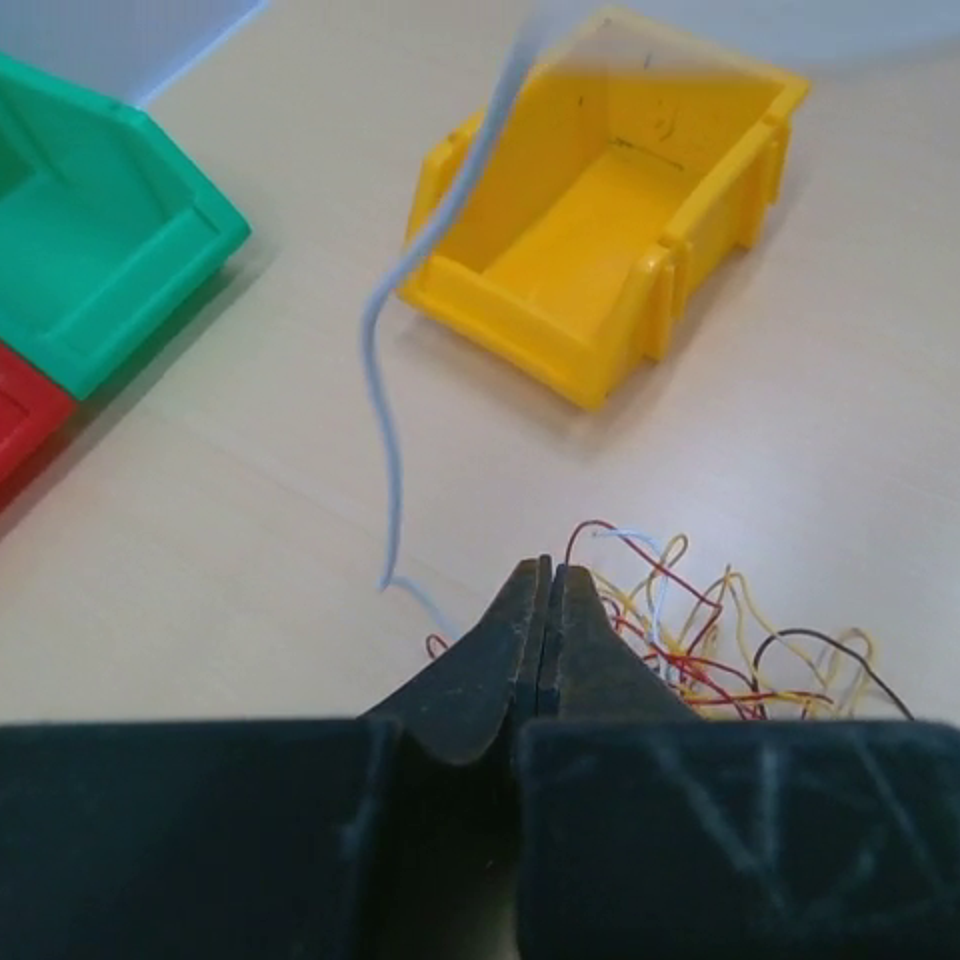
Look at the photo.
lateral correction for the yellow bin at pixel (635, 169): Right.
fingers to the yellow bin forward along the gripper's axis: 13 inches.
